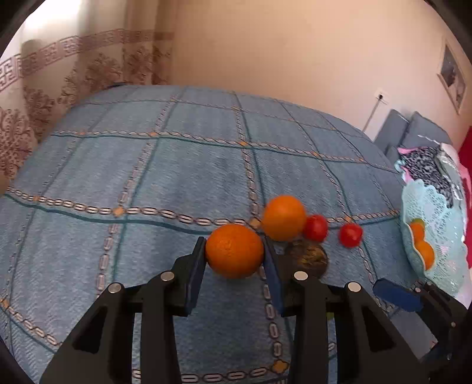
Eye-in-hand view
grip width for the orange at (233, 248) ... 3.3 centimeters
